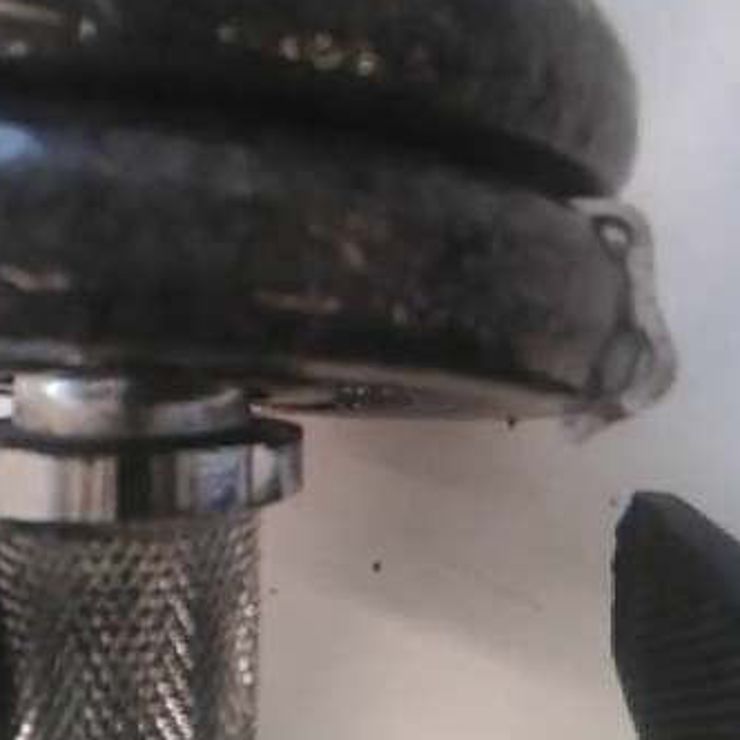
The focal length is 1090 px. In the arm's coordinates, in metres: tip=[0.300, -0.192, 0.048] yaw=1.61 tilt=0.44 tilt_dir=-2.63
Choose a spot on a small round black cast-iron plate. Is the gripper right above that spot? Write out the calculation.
Small round black cast-iron plate: at (121, 1)
Going straight down, the gripper lands at: (307, 575)
Offset right in the image ≈ 0.003 m
Offset up in the image ≈ 0.045 m
Image right, in the arm's axes = (cos(yaw), sin(yaw)) = (cos(1.61), sin(1.61)) = (-0.039, 0.999)
Image up, in the arm's axes = (-sin(yaw), cos(yaw)) = (-0.999, -0.039)
Move = offset right · image right + offset up · image up = 0.003 · (-0.039, 0.999) + 0.045 · (-0.999, -0.039) = (-0.045, 0.001) m
New position = tip + move = (0.300, -0.192) + (-0.045, 0.001) = (0.255, -0.191) m
Distance to move = √((-0.045)² + 0.001²) = 0.045 m
Lined up (within 0.02 m)? 0.045 ≥ 0.02, so no
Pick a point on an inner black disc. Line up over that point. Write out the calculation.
Inner black disc: at (96, 232)
Going straight down, the gripper lands at: (307, 575)
Offset right in the image ≈ 0.002 m
Offset up in the image ≈ 0.033 m
Image right, in the arm's axes = (cos(yaw), sin(yaw)) = (cos(1.61), sin(1.61)) = (-0.039, 0.999)
Image up, in the arm's axes = (-sin(yaw), cos(yaw)) = (-0.999, -0.039)
Move = offset right · image right + offset up · image up = 0.002 · (-0.039, 0.999) + 0.033 · (-0.999, -0.039) = (-0.033, 0.001) m
New position = tip + move = (0.300, -0.192) + (-0.033, 0.001) = (0.267, -0.191) m
Distance to move = √((-0.033)² + 0.001²) = 0.033 m
Lined up already (within 0.02 m)? 0.033 ≥ 0.02, so no
